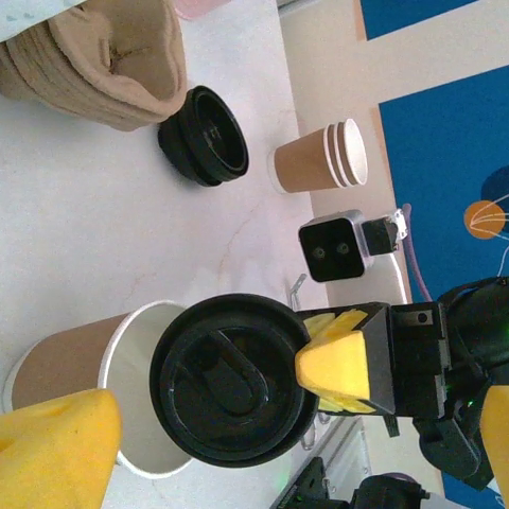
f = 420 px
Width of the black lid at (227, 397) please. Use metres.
0.070 m.
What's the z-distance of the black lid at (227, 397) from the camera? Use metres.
0.201 m.
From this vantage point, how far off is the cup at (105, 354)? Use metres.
0.185 m.
